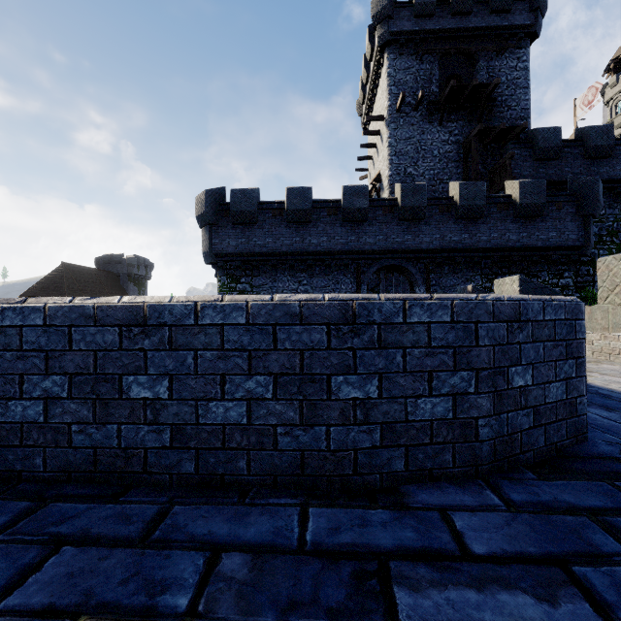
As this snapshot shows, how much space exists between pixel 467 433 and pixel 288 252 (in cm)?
1586

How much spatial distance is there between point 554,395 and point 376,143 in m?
28.4

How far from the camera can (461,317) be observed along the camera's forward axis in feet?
5.64

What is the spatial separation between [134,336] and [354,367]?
1196mm

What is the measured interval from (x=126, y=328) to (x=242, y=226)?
53.8 ft

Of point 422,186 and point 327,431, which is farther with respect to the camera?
point 422,186

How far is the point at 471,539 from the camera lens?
1263 millimetres

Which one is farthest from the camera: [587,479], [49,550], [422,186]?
[422,186]

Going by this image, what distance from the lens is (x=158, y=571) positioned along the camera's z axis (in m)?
1.10

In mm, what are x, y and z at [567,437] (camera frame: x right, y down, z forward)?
(1706, 842, 2064)

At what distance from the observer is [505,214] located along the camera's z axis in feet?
53.9

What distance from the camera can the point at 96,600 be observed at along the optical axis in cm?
100

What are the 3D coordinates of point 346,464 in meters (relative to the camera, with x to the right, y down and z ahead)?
(0.19, 0.80, 1.62)

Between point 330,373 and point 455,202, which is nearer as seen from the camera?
point 330,373

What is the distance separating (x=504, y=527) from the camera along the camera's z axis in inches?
52.1

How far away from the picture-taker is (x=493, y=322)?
1.77 metres

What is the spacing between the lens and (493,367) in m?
1.77

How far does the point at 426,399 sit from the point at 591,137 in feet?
84.0

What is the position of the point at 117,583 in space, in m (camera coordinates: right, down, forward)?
(-0.65, 0.93, 1.05)

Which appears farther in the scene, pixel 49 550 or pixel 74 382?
pixel 74 382

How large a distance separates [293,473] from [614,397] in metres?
3.80

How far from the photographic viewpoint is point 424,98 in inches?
856

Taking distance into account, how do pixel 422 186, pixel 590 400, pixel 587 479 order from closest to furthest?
pixel 587 479 < pixel 590 400 < pixel 422 186
